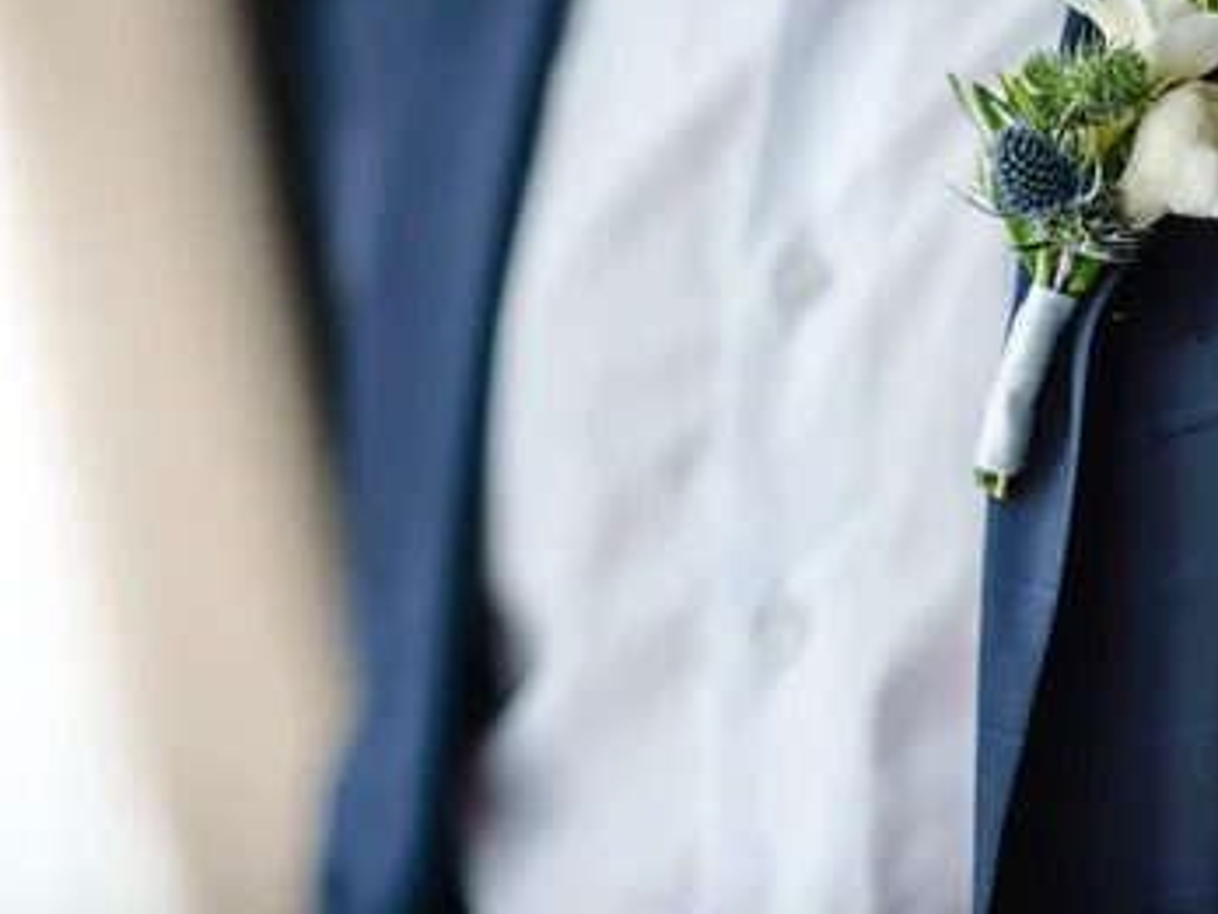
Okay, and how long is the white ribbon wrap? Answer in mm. roughly 40mm
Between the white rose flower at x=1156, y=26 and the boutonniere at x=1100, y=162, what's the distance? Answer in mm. roughly 29mm
